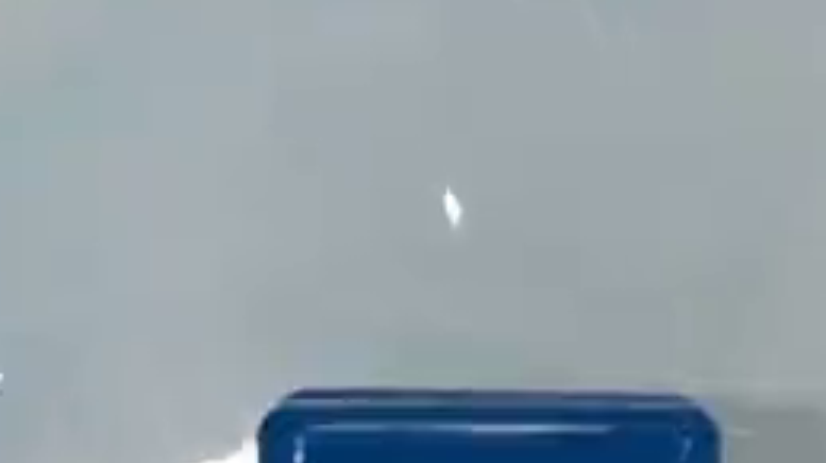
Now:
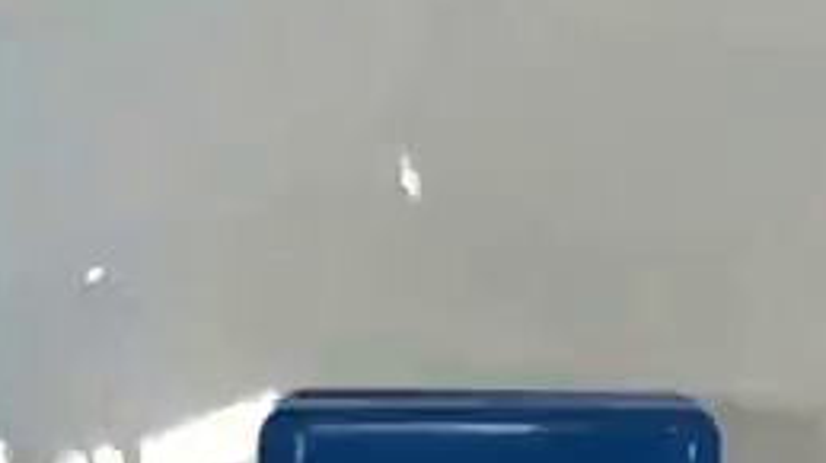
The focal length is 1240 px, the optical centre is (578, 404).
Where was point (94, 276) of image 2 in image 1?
out of view
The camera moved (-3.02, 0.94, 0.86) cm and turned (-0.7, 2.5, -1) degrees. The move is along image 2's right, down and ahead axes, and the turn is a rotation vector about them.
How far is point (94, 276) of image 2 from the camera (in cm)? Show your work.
In image 1: out of view, so can't triangulate
Depth ≈ 18.1 cm
